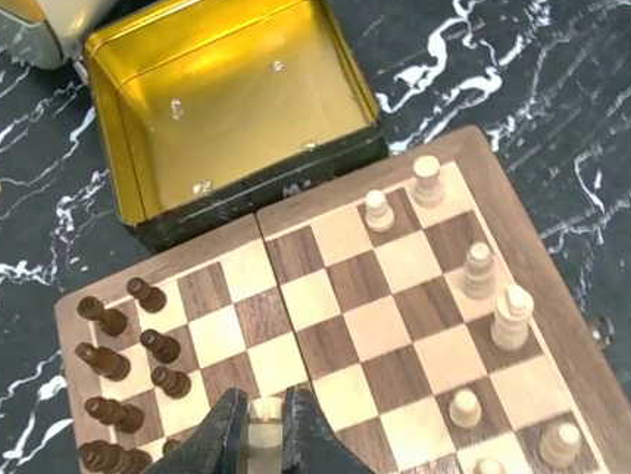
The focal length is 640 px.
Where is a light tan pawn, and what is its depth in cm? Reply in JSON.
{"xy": [430, 192], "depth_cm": 35.8}
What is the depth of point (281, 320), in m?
0.365
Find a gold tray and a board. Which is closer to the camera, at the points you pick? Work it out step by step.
Gold tray: pixel (227, 78), depth: about 46.5 cm
Board: pixel (391, 346), depth: about 34.4 cm
Depths: 34.4 < 46.5
Closer: board
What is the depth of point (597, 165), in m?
0.376
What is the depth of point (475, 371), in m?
0.328
